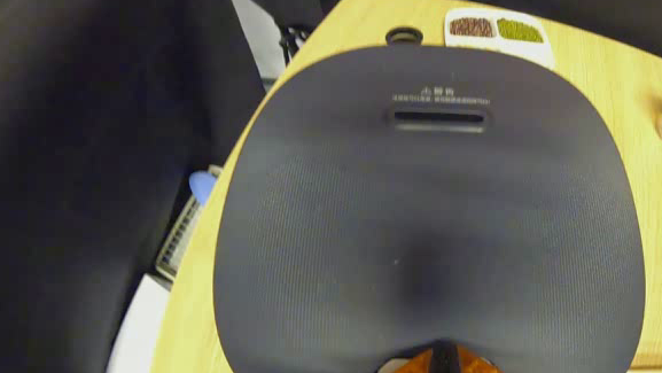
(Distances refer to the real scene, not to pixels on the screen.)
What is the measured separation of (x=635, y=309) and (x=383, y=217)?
14.1cm

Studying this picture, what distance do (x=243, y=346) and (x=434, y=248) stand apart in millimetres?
109

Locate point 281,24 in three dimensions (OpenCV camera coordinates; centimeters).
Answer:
(-17.4, -53.1, 98.5)

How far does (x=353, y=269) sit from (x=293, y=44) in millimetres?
1050

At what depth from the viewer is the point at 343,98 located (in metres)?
0.210

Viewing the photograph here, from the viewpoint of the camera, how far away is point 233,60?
1.061m

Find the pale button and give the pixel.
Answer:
[388, 370]

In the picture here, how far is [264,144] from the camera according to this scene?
20.7 centimetres

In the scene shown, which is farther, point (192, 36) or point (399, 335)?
point (192, 36)

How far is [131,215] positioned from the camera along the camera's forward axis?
89.0 cm

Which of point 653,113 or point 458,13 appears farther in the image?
point 458,13

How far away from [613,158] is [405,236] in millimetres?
134

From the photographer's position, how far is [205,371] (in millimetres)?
336

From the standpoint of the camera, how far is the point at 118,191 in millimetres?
808

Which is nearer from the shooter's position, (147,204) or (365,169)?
(365,169)

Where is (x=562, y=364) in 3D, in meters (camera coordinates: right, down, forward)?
(0.099, 0.093, 0.122)

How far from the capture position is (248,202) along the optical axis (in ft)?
0.629

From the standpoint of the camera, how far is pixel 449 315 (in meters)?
0.147
